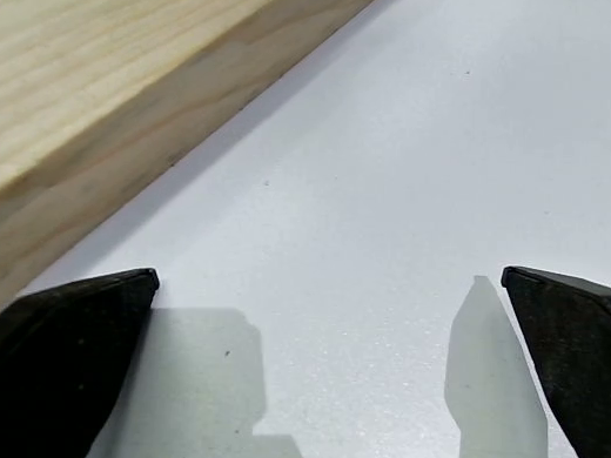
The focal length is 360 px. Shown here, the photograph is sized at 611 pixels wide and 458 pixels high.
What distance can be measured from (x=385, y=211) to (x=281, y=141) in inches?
1.81

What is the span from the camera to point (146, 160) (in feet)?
0.373

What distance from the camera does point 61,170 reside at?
0.090 m

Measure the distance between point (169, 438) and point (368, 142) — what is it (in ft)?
0.360

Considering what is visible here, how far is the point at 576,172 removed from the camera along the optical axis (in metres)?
0.124

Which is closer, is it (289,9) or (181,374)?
(181,374)

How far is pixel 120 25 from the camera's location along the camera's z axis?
0.367 ft

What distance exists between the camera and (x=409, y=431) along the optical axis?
0.275ft

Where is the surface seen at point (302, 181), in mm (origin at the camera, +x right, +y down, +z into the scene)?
(-1, -16, 123)

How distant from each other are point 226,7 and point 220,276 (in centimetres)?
8.4

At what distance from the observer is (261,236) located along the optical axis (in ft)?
0.368

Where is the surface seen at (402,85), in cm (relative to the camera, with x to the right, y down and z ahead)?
(3.9, -5.8, 14.8)

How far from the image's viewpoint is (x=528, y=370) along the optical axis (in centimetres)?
9.1

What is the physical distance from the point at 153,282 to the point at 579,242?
0.426 ft

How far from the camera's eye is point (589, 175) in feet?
0.406

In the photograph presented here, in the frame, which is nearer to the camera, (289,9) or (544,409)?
(544,409)

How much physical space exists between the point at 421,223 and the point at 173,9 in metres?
0.101

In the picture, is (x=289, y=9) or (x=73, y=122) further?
(x=289, y=9)

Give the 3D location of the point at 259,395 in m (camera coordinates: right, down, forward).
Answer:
(-0.012, 0.042, 0.088)

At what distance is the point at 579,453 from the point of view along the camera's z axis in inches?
2.54

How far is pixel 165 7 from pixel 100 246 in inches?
2.96
